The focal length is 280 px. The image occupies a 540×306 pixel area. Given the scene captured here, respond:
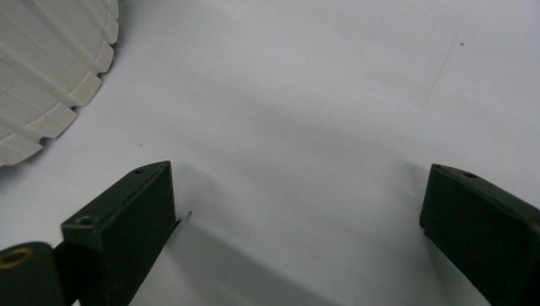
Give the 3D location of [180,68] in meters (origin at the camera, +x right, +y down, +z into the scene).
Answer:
(-0.050, -0.047, 0.155)

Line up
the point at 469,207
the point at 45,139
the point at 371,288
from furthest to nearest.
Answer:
the point at 45,139 → the point at 371,288 → the point at 469,207

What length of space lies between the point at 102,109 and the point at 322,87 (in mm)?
120

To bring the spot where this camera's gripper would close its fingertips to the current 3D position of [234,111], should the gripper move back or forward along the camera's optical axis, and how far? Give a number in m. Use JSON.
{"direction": "forward", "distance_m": 0.029}

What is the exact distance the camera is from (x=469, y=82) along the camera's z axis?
0.14 m

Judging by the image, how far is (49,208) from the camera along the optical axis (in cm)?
13.5

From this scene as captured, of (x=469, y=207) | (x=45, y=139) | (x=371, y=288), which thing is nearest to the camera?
(x=469, y=207)

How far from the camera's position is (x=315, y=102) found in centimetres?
14.0

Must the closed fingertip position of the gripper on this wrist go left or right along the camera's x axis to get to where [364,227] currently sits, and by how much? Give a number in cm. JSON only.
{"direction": "right", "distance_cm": 3.1}

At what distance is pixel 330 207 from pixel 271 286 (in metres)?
0.04

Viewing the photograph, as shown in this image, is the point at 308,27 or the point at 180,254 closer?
the point at 180,254

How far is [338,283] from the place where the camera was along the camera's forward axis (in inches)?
4.27

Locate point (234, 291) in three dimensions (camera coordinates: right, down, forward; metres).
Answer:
(-0.014, 0.056, 0.111)

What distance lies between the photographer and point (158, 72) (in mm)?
155

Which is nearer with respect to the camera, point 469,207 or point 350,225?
point 469,207

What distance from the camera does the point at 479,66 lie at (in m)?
0.14

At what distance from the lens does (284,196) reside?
123 mm

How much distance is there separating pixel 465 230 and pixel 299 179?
2.58 inches

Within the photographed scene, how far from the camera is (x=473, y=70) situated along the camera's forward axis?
0.14 metres

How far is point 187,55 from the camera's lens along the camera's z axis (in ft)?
0.52

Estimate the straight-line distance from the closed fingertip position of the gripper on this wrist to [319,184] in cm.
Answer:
1.9

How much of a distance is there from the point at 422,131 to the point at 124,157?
146 mm

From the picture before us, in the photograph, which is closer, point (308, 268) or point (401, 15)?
point (308, 268)

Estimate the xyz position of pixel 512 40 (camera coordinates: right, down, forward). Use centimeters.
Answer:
(13.0, -6.0, 14.8)

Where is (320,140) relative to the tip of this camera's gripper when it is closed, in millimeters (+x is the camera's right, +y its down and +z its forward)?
(15, -12, 19)

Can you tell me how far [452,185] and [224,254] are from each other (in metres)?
0.09

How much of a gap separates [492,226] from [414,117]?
0.08 meters
